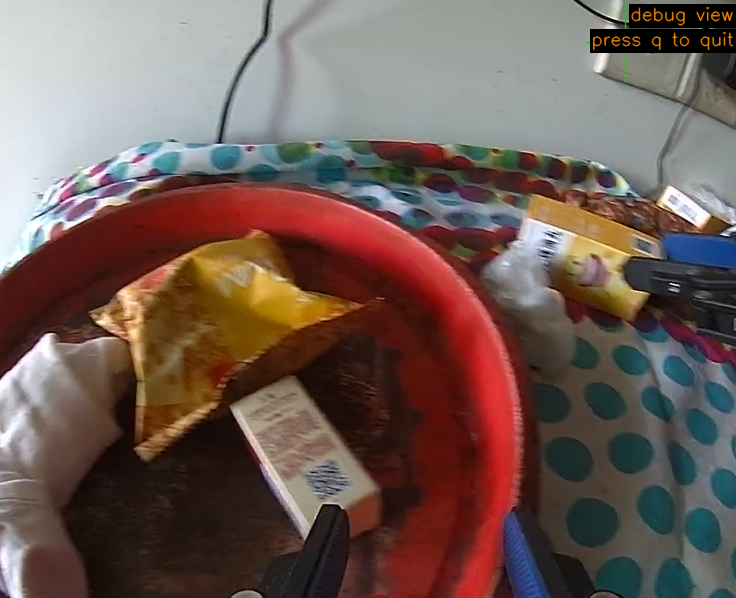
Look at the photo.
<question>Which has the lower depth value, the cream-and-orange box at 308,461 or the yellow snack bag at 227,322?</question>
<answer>cream-and-orange box</answer>
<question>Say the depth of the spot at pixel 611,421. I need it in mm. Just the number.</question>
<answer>196</answer>
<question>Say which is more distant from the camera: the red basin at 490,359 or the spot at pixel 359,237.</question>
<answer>spot at pixel 359,237</answer>
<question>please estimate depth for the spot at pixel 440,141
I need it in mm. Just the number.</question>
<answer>393</answer>
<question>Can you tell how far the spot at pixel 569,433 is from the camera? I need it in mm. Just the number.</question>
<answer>191</answer>
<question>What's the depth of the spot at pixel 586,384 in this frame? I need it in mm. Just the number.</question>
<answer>214</answer>
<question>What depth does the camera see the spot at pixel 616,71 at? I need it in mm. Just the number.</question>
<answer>323</answer>
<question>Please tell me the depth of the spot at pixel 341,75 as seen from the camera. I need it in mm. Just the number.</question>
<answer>356</answer>
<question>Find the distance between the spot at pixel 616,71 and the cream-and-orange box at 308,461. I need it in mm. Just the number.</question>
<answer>398</answer>
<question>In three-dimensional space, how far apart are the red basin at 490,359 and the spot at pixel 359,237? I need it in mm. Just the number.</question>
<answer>115</answer>
